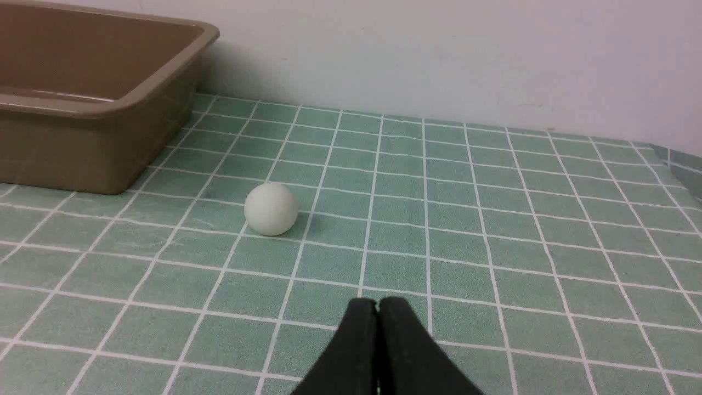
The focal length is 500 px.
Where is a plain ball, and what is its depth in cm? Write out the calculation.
Position in the image: (271, 209)
Endpoints: (243, 209), (298, 209)
Size in pixels = 298 - 243 = 55 px
Physical size ~ 4.1 cm
Distance from the camera = focal length * physical size / size in pixels = 500 * 4.1 / 55 = 37.3 cm
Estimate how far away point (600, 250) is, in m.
0.418
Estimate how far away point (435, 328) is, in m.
0.327
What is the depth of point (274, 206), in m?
0.364
